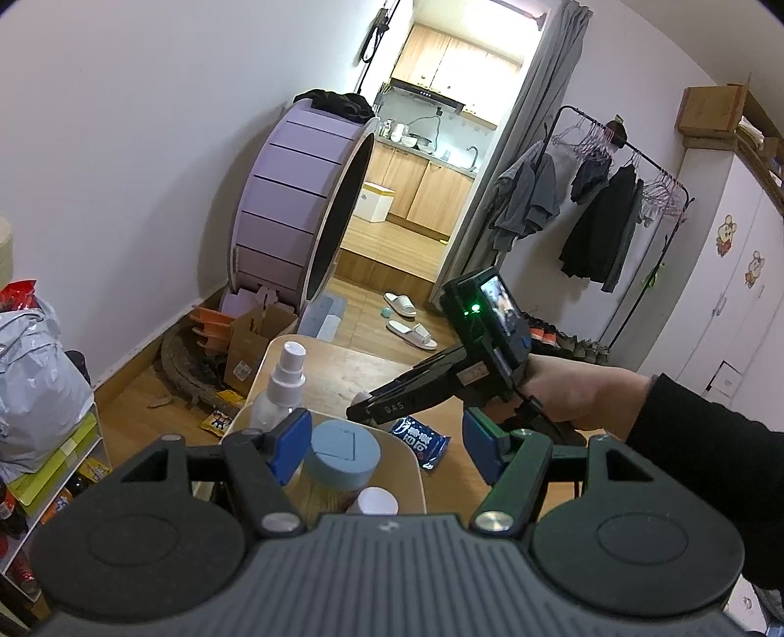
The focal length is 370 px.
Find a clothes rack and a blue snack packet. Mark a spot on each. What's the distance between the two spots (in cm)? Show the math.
Clothes rack: at (668, 239), depth ≈ 174.4 cm
Blue snack packet: at (428, 445), depth ≈ 38.0 cm
Offset across the image ≈ 185.4 cm
Depth offset = 174.4 - 38.0 = 136.4 cm
Distance = sqrt(offset across the image^2 + depth offset^2) = sqrt(185.4^2 + 136.4^2) = 230.2 cm
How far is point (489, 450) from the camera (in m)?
0.112
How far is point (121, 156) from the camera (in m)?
0.533
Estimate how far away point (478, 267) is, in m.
2.008
